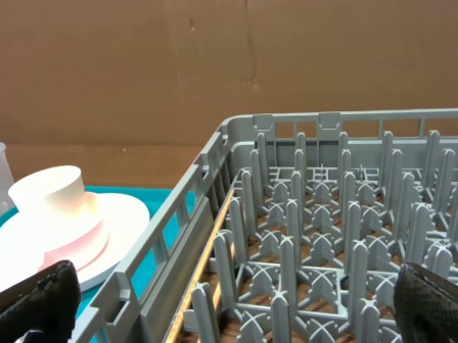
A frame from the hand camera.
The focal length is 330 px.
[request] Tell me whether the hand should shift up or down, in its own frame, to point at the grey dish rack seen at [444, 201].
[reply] Down
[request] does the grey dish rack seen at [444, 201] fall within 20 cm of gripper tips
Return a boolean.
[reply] False
